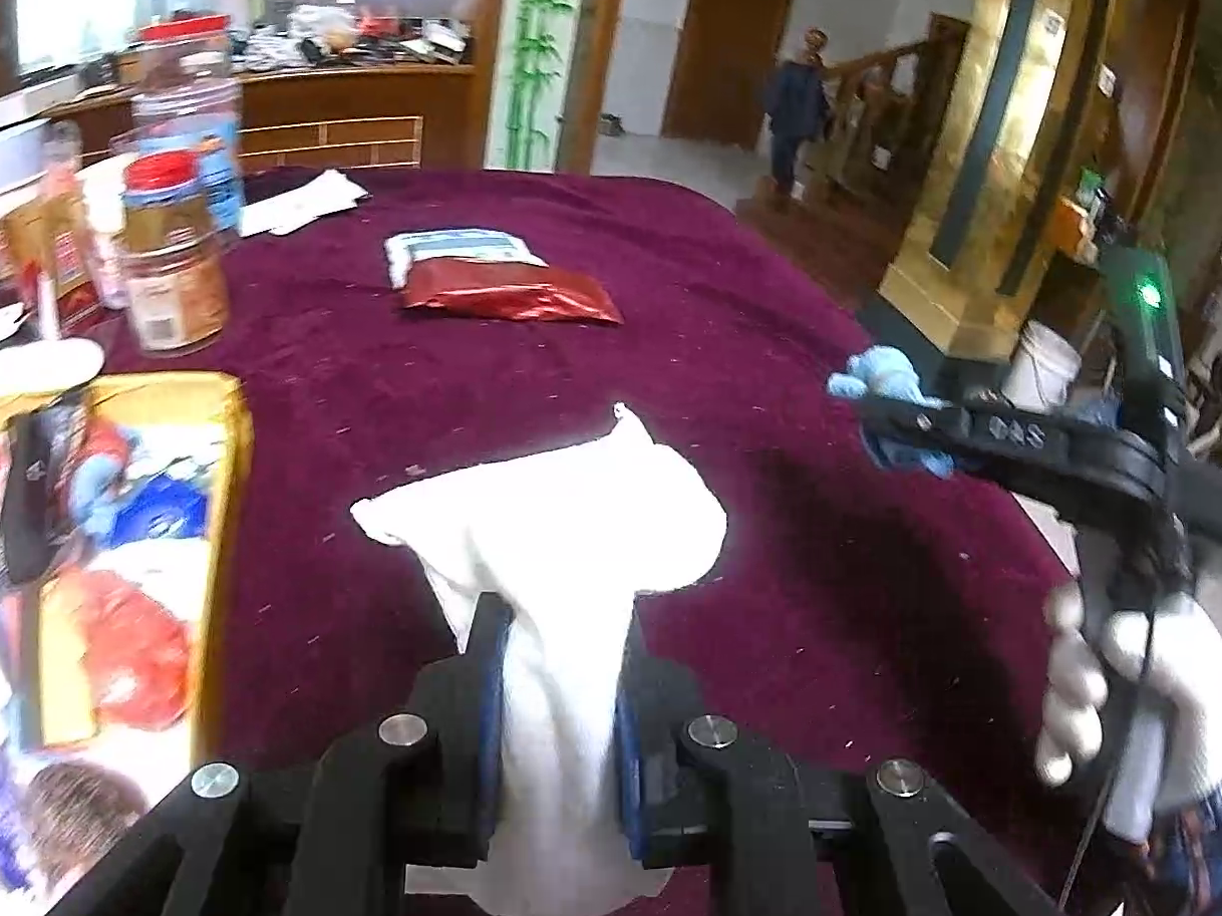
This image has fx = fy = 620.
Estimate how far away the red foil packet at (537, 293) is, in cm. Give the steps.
Physical span: about 16.6 cm
Edge pixels: (404, 282), (610, 299)
Apparent span = sqrt((610 - 404)^2 + (299 - 282)^2) = 207 px
Depth = focal length * physical span / apparent span = 620 * 16.6 / 207 = 49.7 cm
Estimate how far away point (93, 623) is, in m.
0.186
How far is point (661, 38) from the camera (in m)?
3.833
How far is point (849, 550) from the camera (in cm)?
32.9
